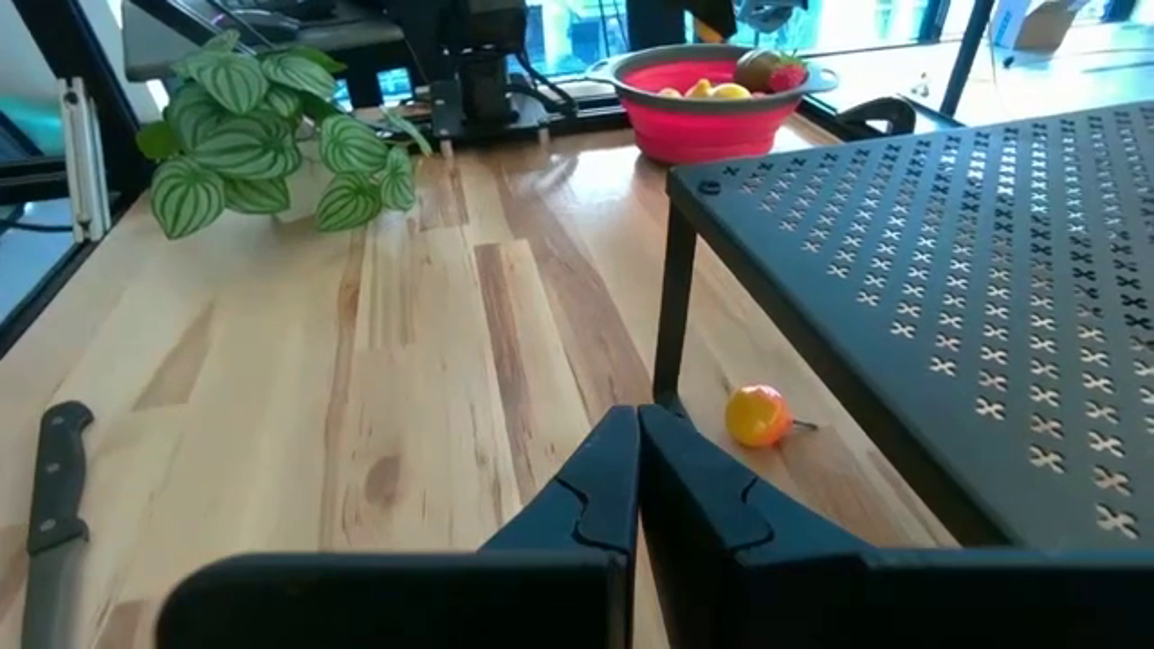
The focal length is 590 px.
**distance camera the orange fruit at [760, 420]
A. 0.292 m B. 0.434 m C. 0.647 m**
A

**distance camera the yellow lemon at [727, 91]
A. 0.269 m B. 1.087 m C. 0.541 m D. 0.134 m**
C

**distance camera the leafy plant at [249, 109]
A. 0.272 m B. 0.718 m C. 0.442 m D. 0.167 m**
C

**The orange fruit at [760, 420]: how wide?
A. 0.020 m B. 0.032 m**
B

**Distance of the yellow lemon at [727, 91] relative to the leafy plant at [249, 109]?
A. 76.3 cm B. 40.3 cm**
B

